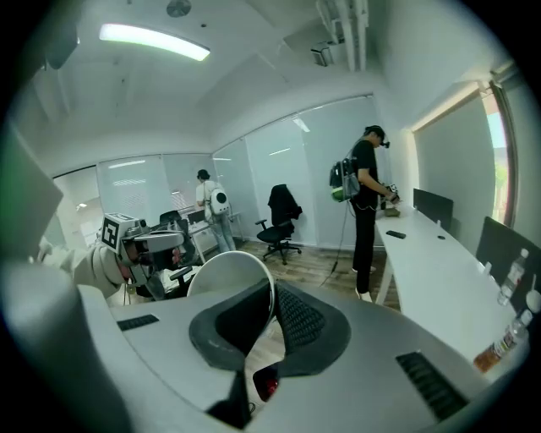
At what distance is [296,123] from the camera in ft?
5.659

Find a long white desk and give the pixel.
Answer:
(431, 263)

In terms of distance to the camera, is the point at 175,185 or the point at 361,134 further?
the point at 175,185

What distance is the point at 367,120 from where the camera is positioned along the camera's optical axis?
1.225 m

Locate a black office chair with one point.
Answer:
(279,222)

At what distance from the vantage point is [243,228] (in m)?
3.124

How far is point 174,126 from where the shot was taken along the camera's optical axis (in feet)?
6.757

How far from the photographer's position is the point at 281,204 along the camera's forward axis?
6.948 feet

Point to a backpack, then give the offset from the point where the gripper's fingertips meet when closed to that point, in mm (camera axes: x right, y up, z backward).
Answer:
[344,181], offset (673, 407, -963)

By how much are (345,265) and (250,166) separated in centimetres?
241.1

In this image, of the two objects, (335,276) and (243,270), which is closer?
(243,270)

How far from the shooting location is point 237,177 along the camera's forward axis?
2.709 m

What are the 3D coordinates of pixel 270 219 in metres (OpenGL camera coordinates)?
(-0.038, -0.002, -2.588)

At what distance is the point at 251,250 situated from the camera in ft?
8.492

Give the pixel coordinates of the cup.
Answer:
(224, 275)

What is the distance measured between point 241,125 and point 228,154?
0.704 m

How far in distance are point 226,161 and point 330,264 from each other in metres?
2.995

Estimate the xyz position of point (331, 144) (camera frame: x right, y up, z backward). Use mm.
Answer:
(851, 1087, -1592)

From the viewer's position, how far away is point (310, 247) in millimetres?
2283

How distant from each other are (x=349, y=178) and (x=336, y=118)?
3.751 ft
